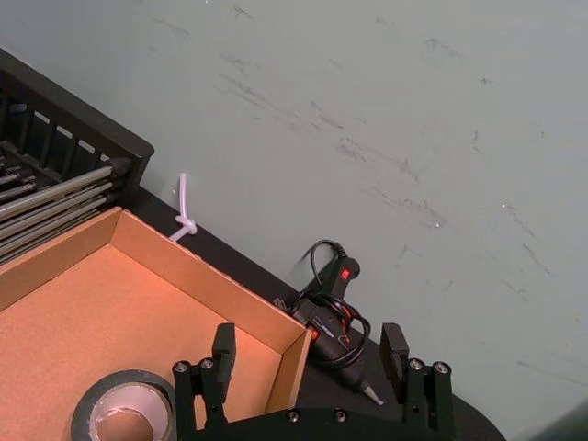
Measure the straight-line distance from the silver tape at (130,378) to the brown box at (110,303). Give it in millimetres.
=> 80
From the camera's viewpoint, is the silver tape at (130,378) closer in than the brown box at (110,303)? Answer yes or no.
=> Yes.
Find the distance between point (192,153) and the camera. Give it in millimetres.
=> 400
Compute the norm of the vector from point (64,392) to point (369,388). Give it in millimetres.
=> 248
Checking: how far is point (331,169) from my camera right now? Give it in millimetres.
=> 372
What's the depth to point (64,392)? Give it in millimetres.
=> 214
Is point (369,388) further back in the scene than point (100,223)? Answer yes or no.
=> Yes.
